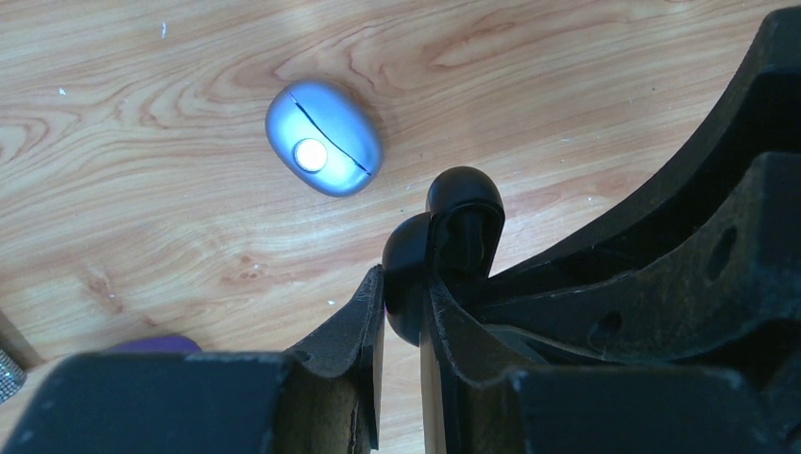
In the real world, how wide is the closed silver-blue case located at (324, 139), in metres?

The closed silver-blue case located at (324, 139): about 0.061 metres.

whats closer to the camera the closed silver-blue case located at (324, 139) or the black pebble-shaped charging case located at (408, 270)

The closer one is the black pebble-shaped charging case.

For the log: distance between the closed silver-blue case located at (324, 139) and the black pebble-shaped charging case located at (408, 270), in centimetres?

Around 10.8 centimetres.

